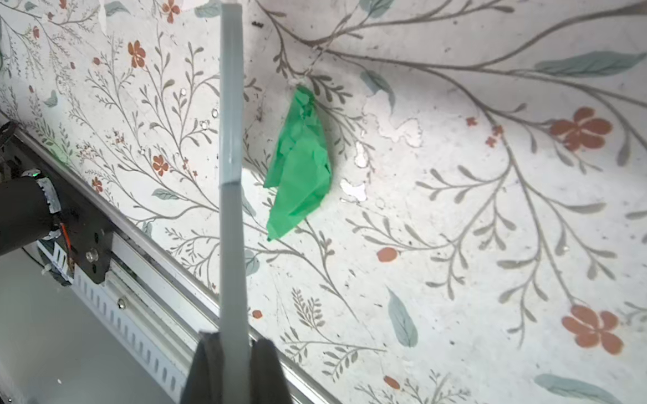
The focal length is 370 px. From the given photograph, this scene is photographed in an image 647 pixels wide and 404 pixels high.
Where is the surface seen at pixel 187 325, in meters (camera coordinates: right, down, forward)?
(-0.113, 0.095, 0.303)

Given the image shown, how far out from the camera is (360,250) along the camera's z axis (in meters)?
0.211

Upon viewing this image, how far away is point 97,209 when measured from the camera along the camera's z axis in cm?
30.5

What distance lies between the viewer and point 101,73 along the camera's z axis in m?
0.257

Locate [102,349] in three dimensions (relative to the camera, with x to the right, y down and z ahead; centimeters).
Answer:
(-23.8, 15.0, 38.1)

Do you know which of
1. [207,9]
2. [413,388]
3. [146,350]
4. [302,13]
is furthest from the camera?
[146,350]

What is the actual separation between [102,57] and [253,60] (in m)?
0.144

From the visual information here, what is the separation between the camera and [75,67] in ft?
0.882

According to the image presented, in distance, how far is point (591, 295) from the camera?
0.176m

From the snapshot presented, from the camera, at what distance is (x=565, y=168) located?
16.4 cm

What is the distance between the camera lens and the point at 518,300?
188mm

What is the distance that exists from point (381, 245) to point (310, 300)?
59mm

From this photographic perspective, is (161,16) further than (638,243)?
Yes

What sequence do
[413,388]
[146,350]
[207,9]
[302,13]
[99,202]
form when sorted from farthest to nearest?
1. [146,350]
2. [99,202]
3. [413,388]
4. [207,9]
5. [302,13]

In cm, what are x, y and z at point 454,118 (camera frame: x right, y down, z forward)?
(5.3, -3.5, 17.2)

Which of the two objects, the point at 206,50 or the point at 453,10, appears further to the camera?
the point at 206,50

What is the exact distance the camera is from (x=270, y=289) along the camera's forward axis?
0.812 ft

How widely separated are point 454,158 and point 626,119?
5.4cm

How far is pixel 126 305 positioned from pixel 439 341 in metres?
0.263

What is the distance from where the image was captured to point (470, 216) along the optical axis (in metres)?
0.183

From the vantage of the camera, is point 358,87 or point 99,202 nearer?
point 358,87

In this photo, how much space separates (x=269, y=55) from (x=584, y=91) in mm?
132

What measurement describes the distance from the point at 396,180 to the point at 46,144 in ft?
1.117
